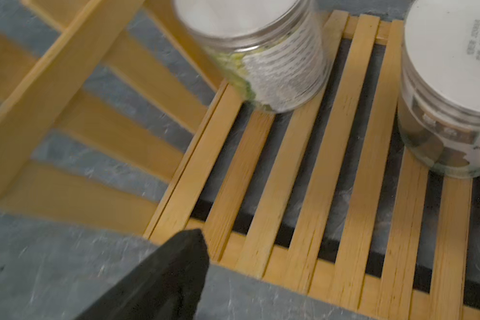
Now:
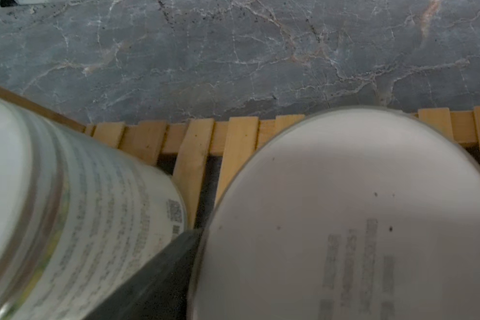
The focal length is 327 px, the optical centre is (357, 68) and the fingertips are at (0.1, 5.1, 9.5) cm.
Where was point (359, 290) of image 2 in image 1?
out of view
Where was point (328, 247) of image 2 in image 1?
[474, 23]
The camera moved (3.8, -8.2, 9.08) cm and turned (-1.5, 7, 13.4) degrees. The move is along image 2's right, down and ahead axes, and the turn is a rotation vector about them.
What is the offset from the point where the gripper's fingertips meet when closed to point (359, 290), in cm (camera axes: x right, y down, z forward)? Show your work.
In image 1: out of view, so can't triangulate
Depth by eye ≈ 8.0 cm
Right of the camera ≈ 0.0 cm
Down from the camera ≈ 5.1 cm
Offset = (right, down, depth) − fingertips = (0.0, 5.1, 8.0) − (0.1, 5.1, 9.5) = (-0.1, 0.0, -1.5) cm
Would the fingertips close on that exact spot? yes
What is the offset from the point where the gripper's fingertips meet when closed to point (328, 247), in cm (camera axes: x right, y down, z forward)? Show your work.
In image 1: (474, 23)
Lens distortion: small
Corrected for the turn = (474, 23) rotated by (1.5, -7, -13.4) degrees = (417, -5)
Shift in y = -5 − 247 = -252 px
Pixels from centre = -5 − 68 = -73 px
Depth = (focal length × move down − pixels from centre × move ahead) ÷ shift = (327 × (-8.2) − (-73) × 9.08) ÷ (-252) = (-2681.4 − (-662.84)) ÷ (-252) = -2018.56 ÷ (-252) = 8.0 cm
Right of the camera ≈ -0.7 cm
Down from the camera ≈ 4.1 cm
Offset = (right, down, depth) − fingertips = (-0.7, 4.1, 8.0) − (0.1, 5.1, 9.5) = (-0.8, -1.0, -1.5) cm
Would the fingertips close on that exact spot? maybe
